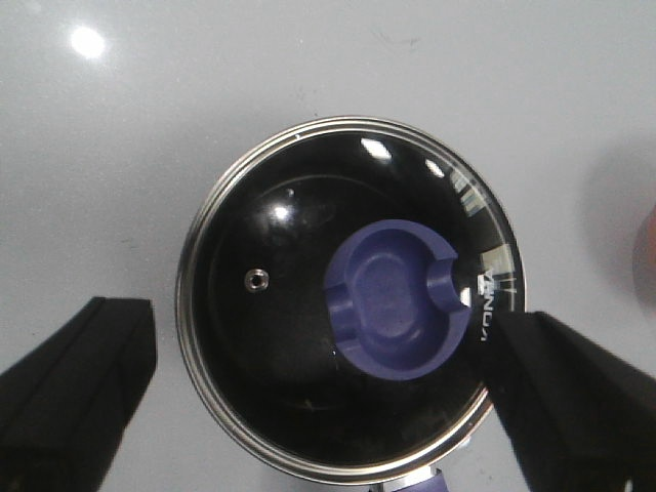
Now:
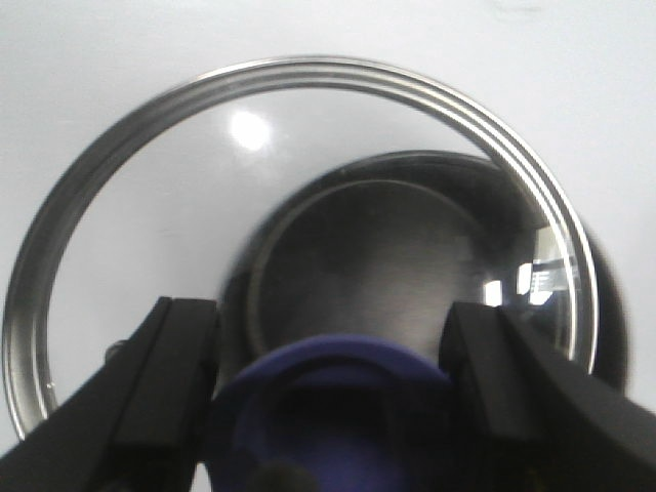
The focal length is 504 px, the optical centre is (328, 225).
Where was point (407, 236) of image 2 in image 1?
[340, 217]
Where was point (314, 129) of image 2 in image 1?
[251, 140]
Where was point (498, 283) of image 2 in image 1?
hidden
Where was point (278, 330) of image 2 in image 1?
[241, 312]
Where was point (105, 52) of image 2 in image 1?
[67, 94]
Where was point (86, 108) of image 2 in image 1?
[53, 140]
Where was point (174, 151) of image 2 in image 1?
[133, 169]
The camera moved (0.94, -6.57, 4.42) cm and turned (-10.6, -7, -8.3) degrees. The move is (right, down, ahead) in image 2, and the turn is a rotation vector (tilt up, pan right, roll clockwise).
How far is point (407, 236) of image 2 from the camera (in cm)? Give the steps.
Same point in image 1: (340, 217)
Lens distortion: small
Without the rotation = (340, 217) rotated by (10.6, 7, 8.3) degrees = (411, 128)
Parallax in y = 128 - 236 = -108 px
Pixels from centre = 128 - 225 = -97 px
Depth = (focal length * move down - pixels from centre * move ahead) / parallax = (504 * (-6.57) - (-97) * 4.42) / (-108) = (-3311.28 - (-428.74)) / (-108) = -2882.54 / (-108) = 26.7 cm
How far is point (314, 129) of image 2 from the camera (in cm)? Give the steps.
Same point in image 1: (251, 140)
Lens distortion: small
Without the rotation = (251, 140) rotated by (10.6, 7, 8.3) degrees = (331, 35)
Parallax in y = 35 - 129 = -94 px
Pixels from centre = 35 - 225 = -190 px
Depth = (focal length * move down - pixels from centre * move ahead) / parallax = (504 * (-6.57) - (-190) * 4.42) / (-94) = (-3311.28 - (-839.8)) / (-94) = -2471.48 / (-94) = 26.3 cm
